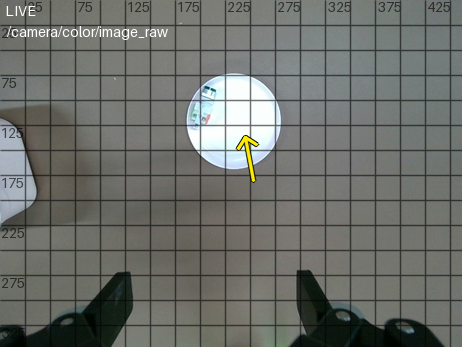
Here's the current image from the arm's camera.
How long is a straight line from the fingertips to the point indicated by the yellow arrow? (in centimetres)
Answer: 42.7 centimetres
